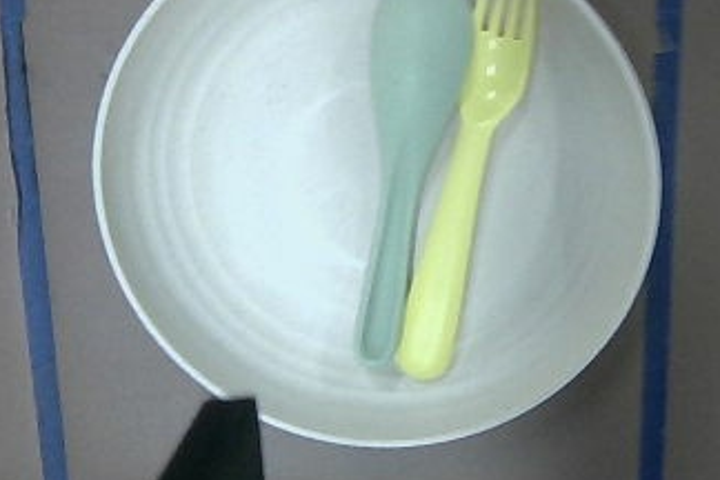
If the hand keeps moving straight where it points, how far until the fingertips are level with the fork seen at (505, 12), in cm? 22.6
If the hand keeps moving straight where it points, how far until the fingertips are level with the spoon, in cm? 23.0
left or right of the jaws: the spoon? left
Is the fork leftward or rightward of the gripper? left
